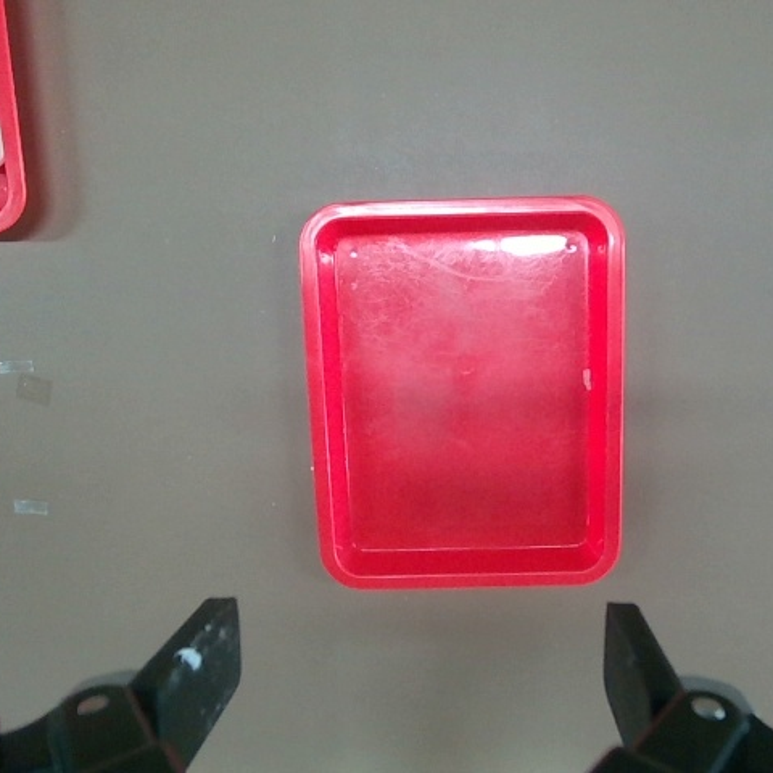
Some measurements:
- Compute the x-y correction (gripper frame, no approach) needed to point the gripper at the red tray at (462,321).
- 1 centimeter right, 7 centimeters up
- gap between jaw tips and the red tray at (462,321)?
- 40 centimeters
